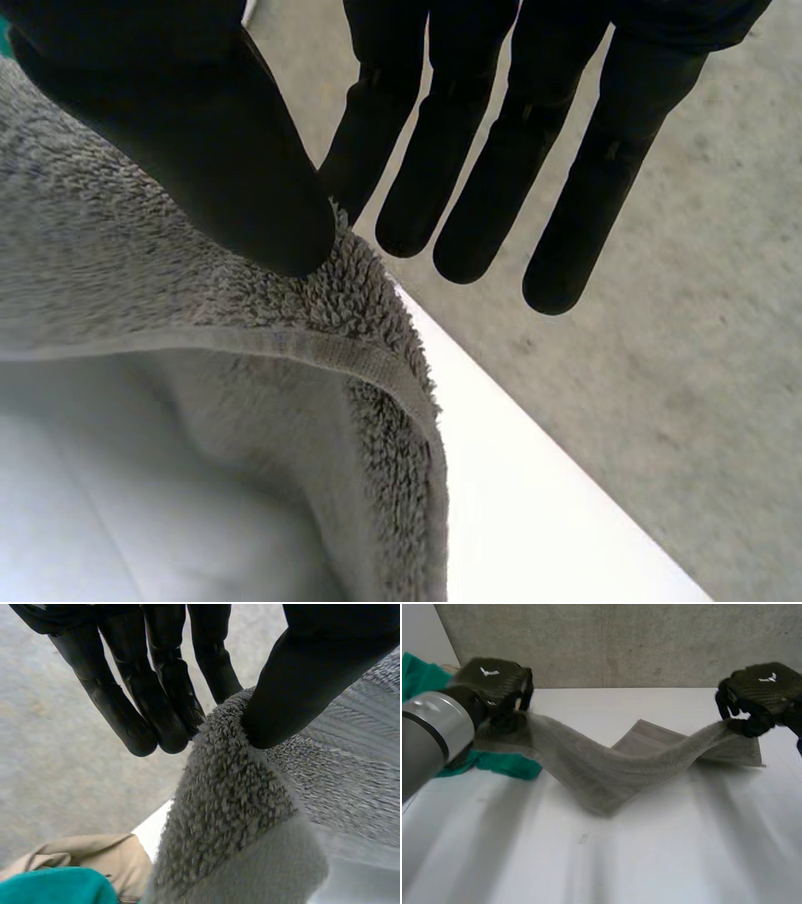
The tan cloth located at 74,853 is how far from the camera?
A. 16.6 in
B. 3.5 in
C. 7.6 in
D. 36.2 in
A
Note to self: check how much farther pixel 118,767 is from the camera than pixel 113,872.
A. 10.2 in
B. 16.2 in
A
Which is nearer to us in this shot, pixel 47,735 or pixel 54,875?
A. pixel 54,875
B. pixel 47,735
A
Nearer to camera: pixel 13,885, or pixel 96,799?
A. pixel 13,885
B. pixel 96,799
A
